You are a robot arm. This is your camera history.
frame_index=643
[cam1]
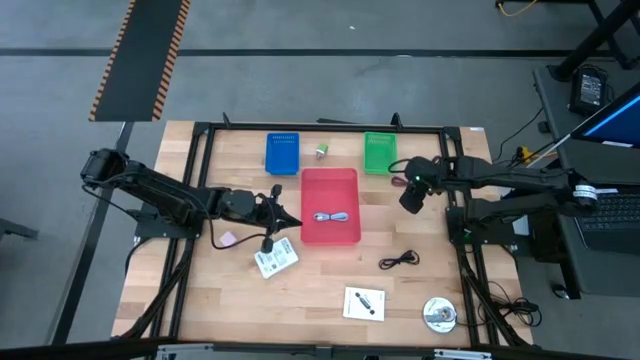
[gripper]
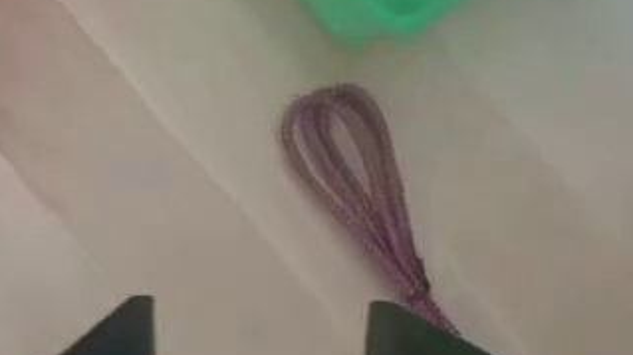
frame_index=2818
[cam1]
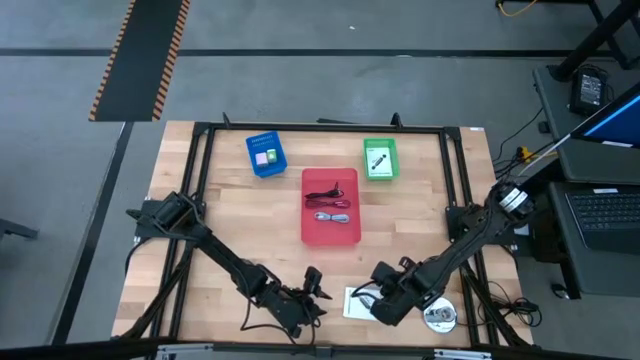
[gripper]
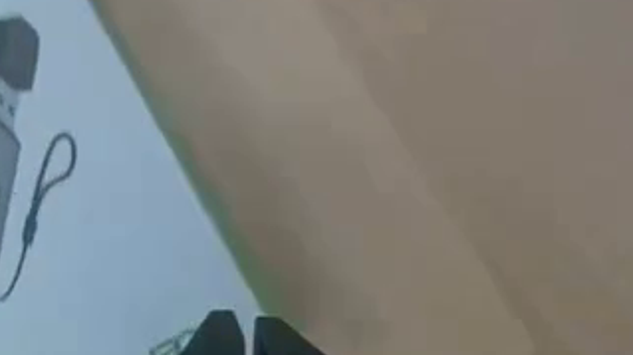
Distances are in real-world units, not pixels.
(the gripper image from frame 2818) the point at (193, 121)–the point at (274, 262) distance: 3.6 cm
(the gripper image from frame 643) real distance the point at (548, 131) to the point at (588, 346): 7.6 cm
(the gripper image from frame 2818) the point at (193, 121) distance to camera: 14.1 cm
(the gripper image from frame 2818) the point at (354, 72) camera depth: 14.1 cm
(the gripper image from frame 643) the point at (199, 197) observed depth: 21.2 cm
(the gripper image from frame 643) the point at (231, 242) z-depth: 21.2 cm
